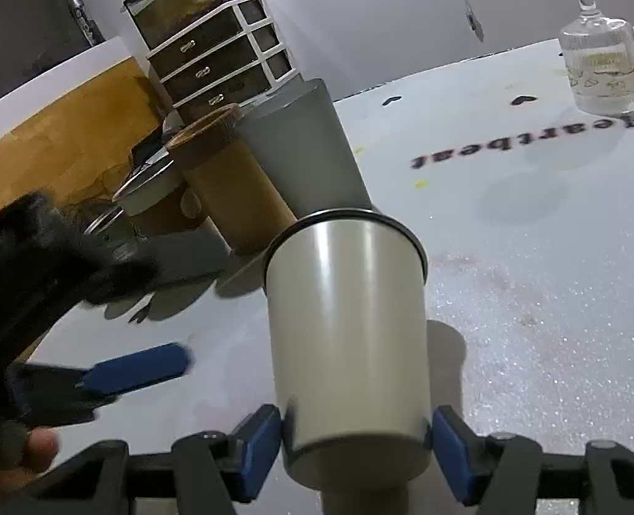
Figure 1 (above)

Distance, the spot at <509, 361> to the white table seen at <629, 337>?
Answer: ~5.8 cm
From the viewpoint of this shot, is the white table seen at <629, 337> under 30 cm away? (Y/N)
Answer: Y
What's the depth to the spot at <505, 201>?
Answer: ~29.5 cm
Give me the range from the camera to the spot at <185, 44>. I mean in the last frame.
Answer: ~116.5 cm
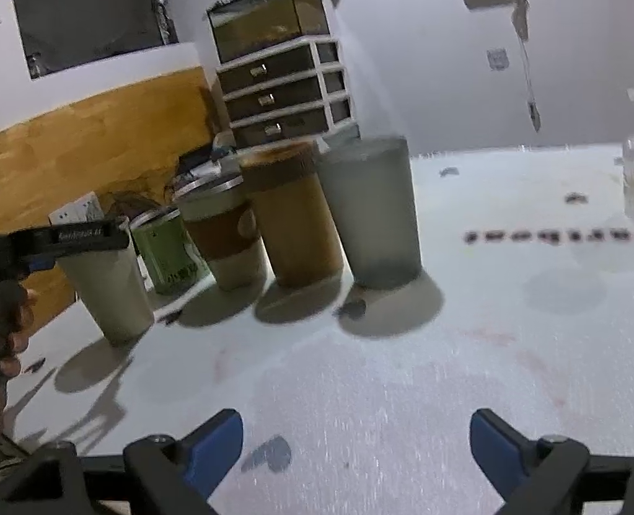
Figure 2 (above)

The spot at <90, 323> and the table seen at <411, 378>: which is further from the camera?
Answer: the spot at <90, 323>
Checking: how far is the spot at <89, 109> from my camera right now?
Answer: ~119.4 cm
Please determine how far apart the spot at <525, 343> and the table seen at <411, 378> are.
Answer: ~7.5 cm
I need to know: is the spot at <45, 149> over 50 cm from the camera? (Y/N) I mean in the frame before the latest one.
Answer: Y
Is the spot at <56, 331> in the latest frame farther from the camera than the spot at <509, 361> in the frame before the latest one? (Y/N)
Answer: Y
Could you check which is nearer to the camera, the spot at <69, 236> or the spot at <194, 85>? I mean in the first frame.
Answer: the spot at <69, 236>
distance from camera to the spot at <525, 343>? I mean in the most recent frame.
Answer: ~26.0 cm
